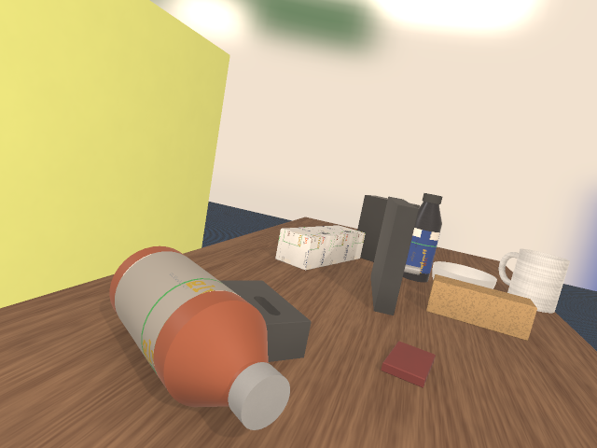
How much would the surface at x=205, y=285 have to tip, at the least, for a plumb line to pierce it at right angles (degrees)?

2

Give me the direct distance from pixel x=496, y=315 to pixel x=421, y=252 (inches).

7.1

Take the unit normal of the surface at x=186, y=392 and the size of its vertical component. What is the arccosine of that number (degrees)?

67

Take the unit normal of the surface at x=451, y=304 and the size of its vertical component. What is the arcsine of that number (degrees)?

0

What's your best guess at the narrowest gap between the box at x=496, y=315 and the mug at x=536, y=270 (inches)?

5.1

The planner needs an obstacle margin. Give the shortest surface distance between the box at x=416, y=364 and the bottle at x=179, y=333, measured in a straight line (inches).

4.5

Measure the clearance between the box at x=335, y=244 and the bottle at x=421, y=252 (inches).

3.2

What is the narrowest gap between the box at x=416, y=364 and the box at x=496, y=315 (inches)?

5.6

